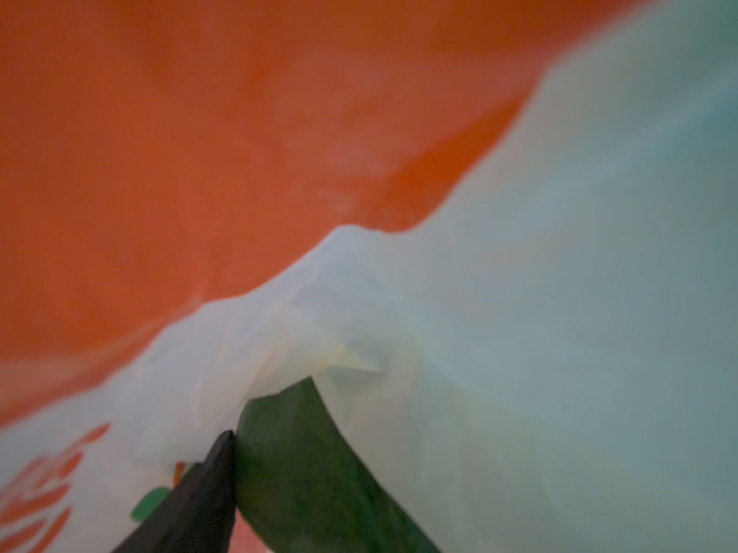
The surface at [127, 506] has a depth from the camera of 13.9cm.
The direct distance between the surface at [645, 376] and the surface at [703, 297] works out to 3.7cm.
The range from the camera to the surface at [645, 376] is 11.9cm.
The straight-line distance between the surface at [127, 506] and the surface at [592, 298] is 21.4cm.
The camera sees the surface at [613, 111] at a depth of 13.5cm.
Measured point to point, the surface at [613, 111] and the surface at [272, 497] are 18.7cm apart.
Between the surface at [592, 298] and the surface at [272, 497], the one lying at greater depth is the surface at [592, 298].
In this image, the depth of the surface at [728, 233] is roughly 12.2cm.
